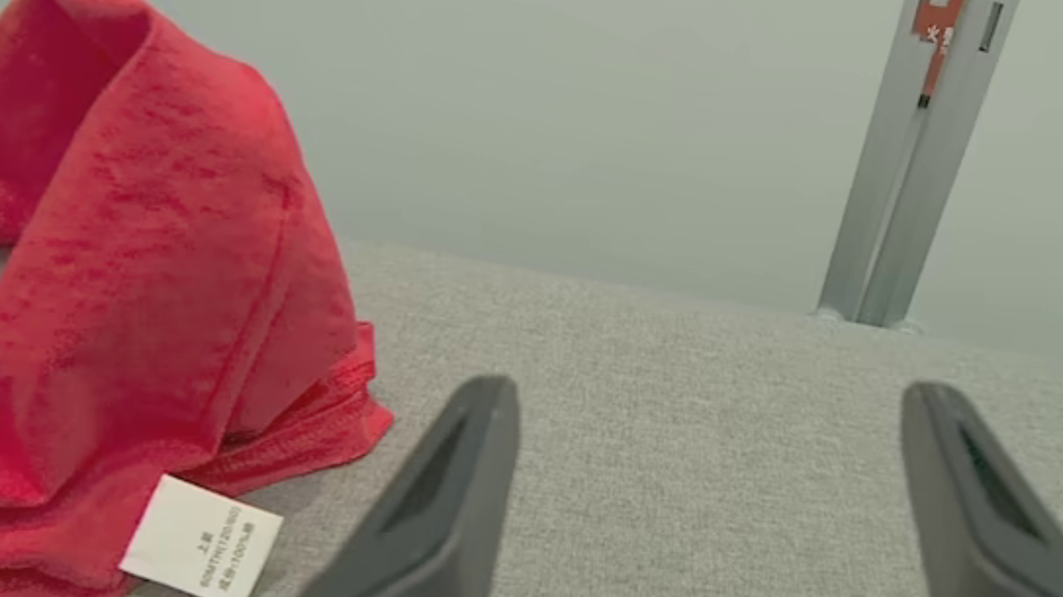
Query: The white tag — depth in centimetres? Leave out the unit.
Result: 24.2
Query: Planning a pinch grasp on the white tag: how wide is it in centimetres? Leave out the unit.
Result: 3.2
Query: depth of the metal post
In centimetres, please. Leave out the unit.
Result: 67.2
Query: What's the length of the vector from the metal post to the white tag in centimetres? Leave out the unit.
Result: 61.9
